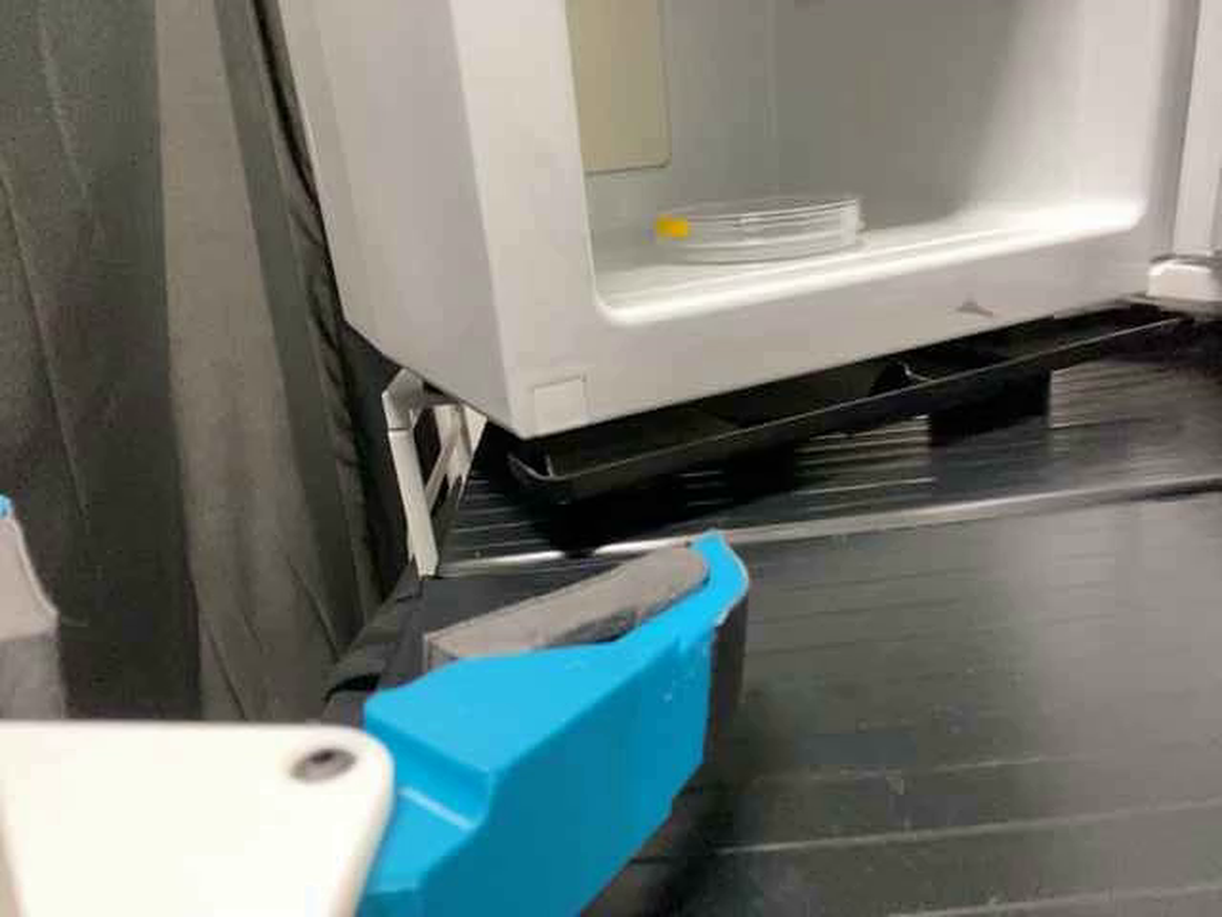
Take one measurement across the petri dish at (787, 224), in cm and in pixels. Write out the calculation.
True size ≈ 9.2 cm
Edges: (655, 237), (861, 220)
Size in pixels = √((861 − 655)² + (237 − 220)²) = 207 px
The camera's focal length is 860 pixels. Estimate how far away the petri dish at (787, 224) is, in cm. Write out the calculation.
Depth = focal length × true size / size in pixels = 860 × 9.2 / 207 = 38.2 cm
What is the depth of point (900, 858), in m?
0.154
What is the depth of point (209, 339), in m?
0.711
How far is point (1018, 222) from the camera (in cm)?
40.7
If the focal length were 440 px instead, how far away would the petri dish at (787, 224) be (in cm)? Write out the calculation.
Depth = focal length × true size / size in pixels = 440 × 9.2 / 207 = 19.6 cm
